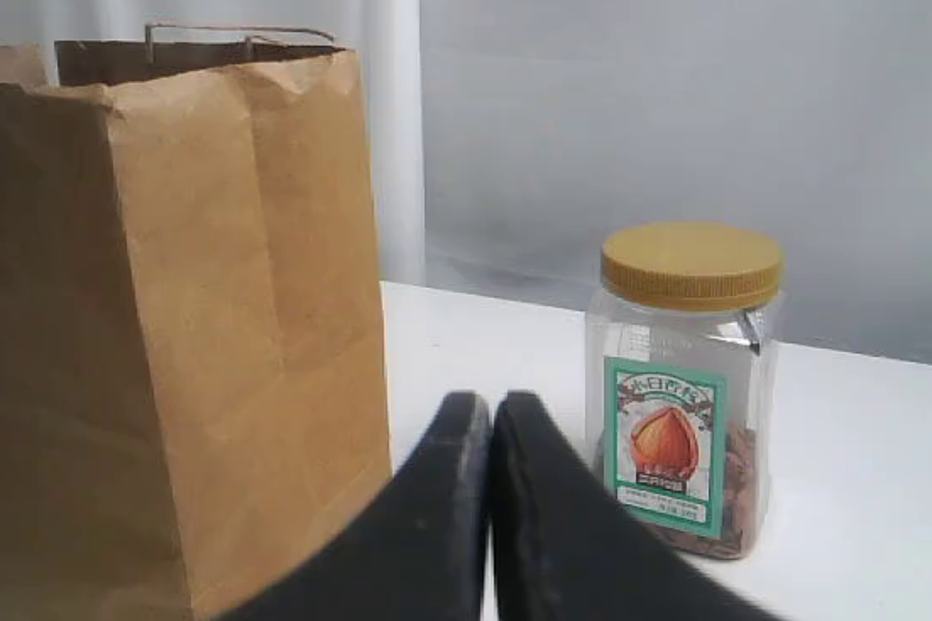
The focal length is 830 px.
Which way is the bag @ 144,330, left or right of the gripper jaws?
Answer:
Left
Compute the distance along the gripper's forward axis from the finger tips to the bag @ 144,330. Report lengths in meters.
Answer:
0.166 meters
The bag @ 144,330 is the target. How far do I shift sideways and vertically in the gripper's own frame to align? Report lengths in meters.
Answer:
Left: 0.116 meters, down: 0.051 meters
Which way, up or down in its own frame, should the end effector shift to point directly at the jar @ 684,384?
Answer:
Down
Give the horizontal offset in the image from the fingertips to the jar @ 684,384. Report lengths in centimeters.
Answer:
Right: 10.5 centimeters
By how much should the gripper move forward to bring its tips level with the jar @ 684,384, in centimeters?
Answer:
27.2 centimeters
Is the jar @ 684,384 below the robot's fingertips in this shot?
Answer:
No
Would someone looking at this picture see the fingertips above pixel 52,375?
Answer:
No
